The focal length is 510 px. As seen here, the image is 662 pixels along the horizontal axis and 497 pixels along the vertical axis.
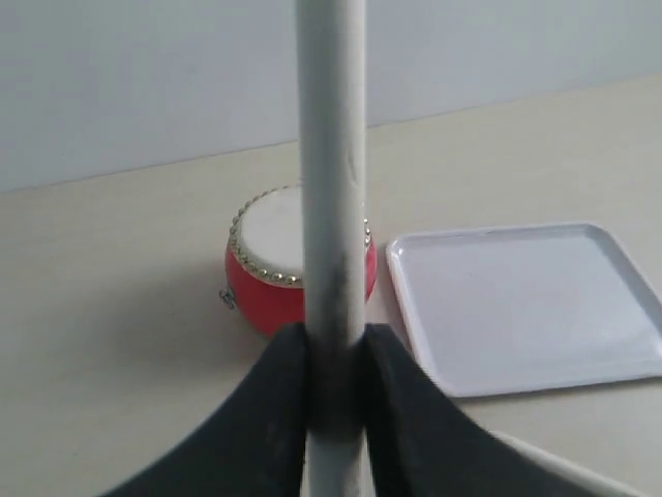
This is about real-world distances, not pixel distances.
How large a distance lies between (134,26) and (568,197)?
54.2 centimetres

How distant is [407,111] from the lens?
755 millimetres

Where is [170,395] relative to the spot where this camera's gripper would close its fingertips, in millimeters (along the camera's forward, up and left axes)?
(323, -114, 139)

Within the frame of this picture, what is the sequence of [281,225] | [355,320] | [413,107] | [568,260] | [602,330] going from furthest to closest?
1. [413,107]
2. [568,260]
3. [602,330]
4. [281,225]
5. [355,320]

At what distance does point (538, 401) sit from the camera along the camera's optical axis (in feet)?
1.447

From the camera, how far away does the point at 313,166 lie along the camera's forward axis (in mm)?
99

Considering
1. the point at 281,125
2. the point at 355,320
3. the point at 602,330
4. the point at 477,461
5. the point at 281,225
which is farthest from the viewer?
the point at 281,125

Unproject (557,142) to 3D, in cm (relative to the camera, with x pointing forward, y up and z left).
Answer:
(72.2, 11.7, -32.0)

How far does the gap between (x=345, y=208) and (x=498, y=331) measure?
1.425 ft

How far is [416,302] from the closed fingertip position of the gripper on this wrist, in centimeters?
40.8

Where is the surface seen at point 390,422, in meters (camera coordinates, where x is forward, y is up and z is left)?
(0.079, -0.031, -0.009)

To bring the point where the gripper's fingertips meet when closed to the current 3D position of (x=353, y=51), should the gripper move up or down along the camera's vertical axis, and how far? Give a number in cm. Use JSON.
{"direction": "up", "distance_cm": 6.4}

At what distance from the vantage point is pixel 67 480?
0.391 m

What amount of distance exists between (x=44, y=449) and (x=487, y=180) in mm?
550

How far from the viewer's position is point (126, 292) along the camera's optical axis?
52.3 centimetres

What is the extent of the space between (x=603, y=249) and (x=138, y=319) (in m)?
0.502

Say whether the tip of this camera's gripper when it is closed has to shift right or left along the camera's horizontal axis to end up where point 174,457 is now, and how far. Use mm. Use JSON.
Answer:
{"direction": "left", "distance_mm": 22}

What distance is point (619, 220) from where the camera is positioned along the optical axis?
608 millimetres

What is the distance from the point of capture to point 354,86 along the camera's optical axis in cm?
9.6

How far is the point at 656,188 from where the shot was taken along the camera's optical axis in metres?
0.650

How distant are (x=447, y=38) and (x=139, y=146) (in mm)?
430

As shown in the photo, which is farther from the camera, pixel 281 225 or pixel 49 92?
pixel 49 92

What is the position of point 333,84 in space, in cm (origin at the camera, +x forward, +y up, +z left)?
(9.4, 2.6, -0.1)

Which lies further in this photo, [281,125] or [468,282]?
[281,125]

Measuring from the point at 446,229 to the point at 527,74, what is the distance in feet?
1.124

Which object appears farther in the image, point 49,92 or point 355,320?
point 49,92

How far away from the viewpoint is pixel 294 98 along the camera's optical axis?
67.6cm
